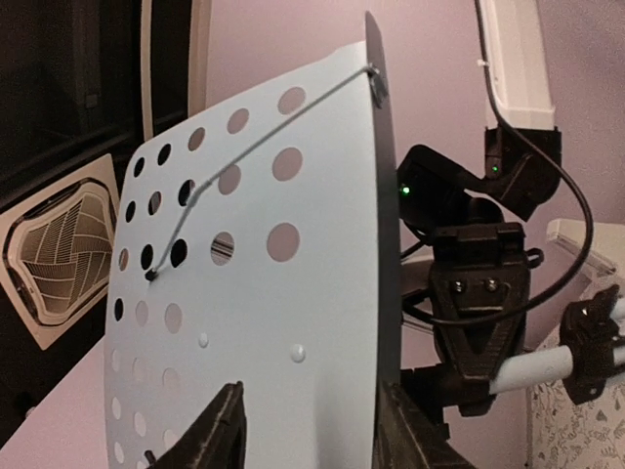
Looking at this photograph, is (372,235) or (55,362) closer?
(372,235)

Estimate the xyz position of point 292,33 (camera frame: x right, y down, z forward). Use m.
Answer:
(-0.033, -0.383, 0.573)

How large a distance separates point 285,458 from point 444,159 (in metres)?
0.252

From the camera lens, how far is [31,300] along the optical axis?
1367 millimetres

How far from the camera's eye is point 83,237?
65.37 inches

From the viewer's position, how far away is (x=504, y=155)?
0.238 m

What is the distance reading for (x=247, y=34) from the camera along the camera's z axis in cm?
60.6

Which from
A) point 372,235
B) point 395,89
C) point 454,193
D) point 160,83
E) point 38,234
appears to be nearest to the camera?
point 372,235

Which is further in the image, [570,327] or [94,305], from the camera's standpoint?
[94,305]

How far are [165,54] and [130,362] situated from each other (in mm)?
2281

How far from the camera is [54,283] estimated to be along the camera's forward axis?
1.501m

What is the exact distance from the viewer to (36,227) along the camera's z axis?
1.316m

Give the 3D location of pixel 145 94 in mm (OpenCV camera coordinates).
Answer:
(-1064, -879, 1854)

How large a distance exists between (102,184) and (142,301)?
74.52 inches

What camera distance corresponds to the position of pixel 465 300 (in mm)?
181

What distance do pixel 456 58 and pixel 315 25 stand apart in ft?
0.871

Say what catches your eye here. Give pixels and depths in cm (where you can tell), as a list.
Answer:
- wire page holder (264, 147)
- music stand (293, 293): 14.3 cm

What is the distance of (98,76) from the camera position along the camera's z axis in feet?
5.048
